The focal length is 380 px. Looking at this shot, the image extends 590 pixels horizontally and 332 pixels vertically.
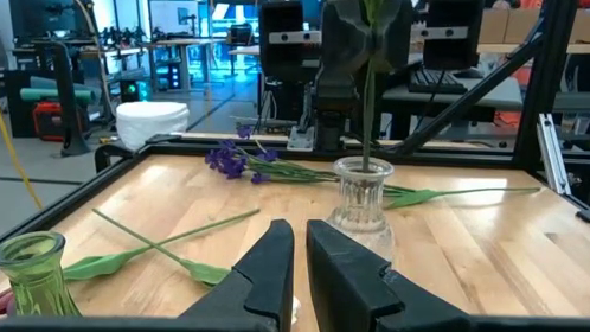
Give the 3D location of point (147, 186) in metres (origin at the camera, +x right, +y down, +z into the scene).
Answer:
(-0.244, 0.034, 0.615)

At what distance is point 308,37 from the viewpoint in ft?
1.159

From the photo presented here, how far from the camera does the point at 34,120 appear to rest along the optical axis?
3.733 meters

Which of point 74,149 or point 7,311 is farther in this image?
point 74,149

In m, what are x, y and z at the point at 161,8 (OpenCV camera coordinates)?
(-1.772, -2.081, 5.007)

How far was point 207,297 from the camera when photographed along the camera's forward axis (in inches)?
2.52

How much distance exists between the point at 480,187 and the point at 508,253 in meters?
0.216

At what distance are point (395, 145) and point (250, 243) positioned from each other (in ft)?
1.432

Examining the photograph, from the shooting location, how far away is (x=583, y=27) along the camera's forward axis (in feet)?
8.319

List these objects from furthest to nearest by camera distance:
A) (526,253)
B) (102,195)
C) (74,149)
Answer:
1. (74,149)
2. (102,195)
3. (526,253)

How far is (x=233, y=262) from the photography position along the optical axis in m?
0.421

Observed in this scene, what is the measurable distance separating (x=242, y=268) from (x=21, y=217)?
2.743 meters

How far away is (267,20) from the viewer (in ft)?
1.149

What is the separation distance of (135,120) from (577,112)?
2.881m

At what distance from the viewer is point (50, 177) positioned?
9.360ft

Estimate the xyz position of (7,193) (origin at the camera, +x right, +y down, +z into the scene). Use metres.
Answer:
(-2.027, 0.195, 2.532)

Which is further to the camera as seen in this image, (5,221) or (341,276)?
(5,221)

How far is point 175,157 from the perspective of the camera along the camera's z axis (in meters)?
0.762

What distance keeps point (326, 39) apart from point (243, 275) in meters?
0.289

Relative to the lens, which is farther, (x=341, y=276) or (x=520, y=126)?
(x=520, y=126)

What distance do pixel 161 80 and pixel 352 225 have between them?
209.27 inches

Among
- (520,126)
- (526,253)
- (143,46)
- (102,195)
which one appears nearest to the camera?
(526,253)

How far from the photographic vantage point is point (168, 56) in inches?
202.32
